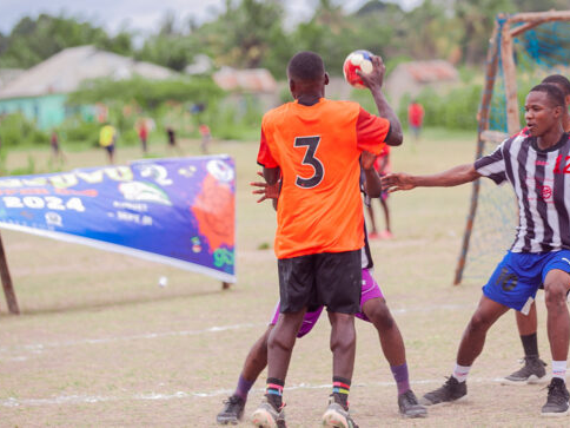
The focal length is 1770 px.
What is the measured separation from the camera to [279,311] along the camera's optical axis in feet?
32.6

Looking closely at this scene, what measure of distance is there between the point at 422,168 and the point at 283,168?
153ft

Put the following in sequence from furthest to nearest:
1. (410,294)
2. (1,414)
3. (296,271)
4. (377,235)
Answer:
1. (377,235)
2. (410,294)
3. (1,414)
4. (296,271)

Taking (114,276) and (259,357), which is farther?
(114,276)

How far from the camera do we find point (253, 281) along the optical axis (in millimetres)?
22266

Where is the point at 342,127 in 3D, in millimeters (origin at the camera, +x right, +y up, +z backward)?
(305, 460, -9469)

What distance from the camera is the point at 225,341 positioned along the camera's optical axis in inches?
621

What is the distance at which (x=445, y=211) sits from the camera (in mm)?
34937

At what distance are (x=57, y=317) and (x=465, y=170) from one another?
8818mm

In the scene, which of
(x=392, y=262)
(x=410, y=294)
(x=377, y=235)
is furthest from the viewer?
(x=377, y=235)

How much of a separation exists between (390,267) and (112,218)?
14.4 ft

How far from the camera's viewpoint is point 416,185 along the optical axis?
10.6m

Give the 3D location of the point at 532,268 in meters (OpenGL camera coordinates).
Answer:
(1.48, -0.32, -10.55)

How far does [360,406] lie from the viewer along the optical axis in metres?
10.9

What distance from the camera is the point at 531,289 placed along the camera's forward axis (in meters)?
10.6

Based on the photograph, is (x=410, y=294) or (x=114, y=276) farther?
(x=114, y=276)

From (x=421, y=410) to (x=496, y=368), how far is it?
2.72m

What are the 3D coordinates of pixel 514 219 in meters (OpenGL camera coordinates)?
(2.92, -0.07, -22.55)

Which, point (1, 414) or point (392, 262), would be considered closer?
point (1, 414)

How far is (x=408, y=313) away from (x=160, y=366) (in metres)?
3.85

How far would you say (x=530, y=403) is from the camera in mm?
10570

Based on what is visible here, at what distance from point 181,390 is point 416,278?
8.92 m

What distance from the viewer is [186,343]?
15734 millimetres
